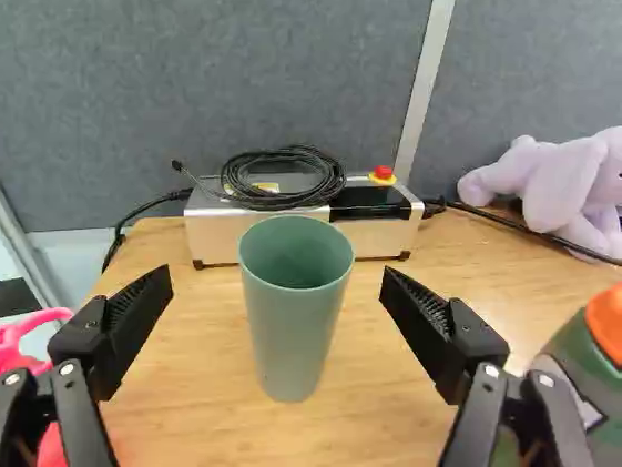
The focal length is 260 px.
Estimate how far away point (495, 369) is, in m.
0.102
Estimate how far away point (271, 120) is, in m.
0.501
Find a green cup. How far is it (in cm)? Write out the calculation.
Location: (295, 256)
Opposite edges: (289, 215), (315, 386)
Span in pixels = sqrt((315 - 289)^2 + (386 - 215)^2) = 173 px
Actual span ≈ 16.0 cm
Distance = focal length * actual span / span in pixels = 260 * 16.0 / 173 = 24.0 cm
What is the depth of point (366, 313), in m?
0.338
